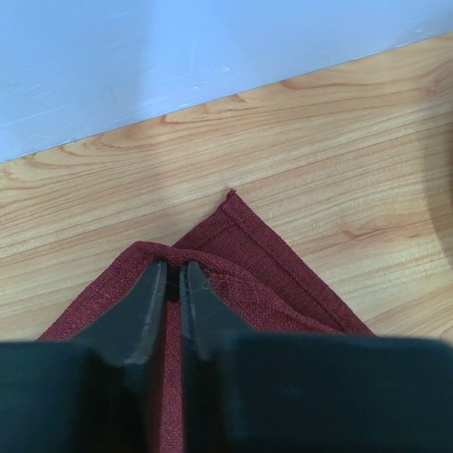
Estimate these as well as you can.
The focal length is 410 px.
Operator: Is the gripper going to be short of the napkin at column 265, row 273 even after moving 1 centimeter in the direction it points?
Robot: yes
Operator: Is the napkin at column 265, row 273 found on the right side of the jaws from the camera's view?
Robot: yes
